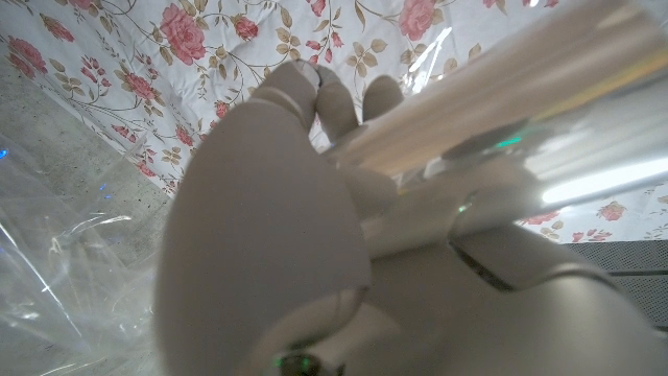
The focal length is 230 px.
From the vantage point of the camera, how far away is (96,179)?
2.393 feet

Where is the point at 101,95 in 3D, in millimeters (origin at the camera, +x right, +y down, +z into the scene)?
(-535, -212, 548)

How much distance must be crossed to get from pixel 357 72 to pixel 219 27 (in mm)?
248

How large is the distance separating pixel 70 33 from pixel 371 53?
59.9 cm

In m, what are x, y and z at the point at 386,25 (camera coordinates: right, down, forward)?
(0.083, -0.221, 0.333)

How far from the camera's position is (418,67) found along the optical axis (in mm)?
352

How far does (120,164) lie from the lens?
788 millimetres

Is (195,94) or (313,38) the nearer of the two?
(313,38)

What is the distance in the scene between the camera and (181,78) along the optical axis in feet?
1.550

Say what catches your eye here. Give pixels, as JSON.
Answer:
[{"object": "shiny roll", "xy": [501, 116]}]

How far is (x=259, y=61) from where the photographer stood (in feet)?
1.382

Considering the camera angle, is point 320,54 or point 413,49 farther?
point 320,54

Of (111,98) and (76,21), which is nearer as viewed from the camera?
(76,21)

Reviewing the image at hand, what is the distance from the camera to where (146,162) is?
0.664 metres

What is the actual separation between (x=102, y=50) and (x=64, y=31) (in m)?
0.069

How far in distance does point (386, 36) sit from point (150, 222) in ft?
3.068

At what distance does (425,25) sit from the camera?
0.318 metres

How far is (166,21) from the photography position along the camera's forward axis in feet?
1.335
